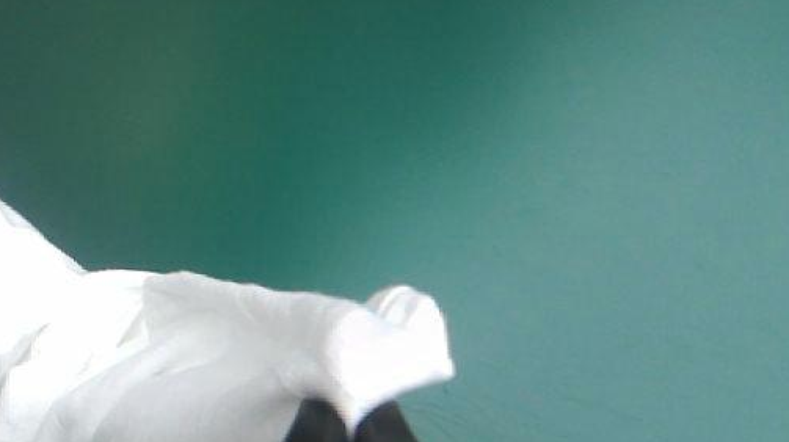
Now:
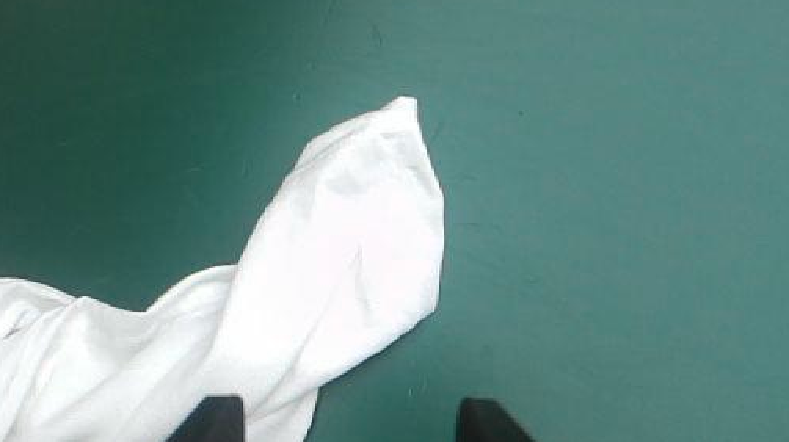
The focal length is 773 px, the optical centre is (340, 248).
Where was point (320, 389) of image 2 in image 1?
out of view
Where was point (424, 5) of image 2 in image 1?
[486, 374]
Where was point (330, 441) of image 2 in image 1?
out of view
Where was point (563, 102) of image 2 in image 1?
out of view
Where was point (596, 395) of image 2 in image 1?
out of view
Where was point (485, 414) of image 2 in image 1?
on the gripper
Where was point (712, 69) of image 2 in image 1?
out of view
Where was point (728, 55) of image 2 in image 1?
out of view
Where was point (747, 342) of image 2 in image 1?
out of view
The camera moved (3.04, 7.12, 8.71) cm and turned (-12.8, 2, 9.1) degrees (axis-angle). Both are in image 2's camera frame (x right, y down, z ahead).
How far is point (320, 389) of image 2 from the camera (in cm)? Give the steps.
Match in image 1: out of view, so can't triangulate
Depth by eye ≈ 33.2 cm
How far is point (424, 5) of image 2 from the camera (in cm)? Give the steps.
Match in image 1: (486, 374)
Lens distortion: small
Corrected for the turn = (486, 374) rotated by (12.8, -2, -9.1) degrees = (461, 178)
Shift in y = 178 - 5 = 173 px
Pixels from centre = 178 - 248 = -70 px
Depth = (focal length * move down - pixels from centre * move ahead) / shift = (773 * 7.12 - (-70) * 8.71) / 173 = (5503.76 - (-609.7)) / 173 = 6113.46 / 173 = 35.3 cm
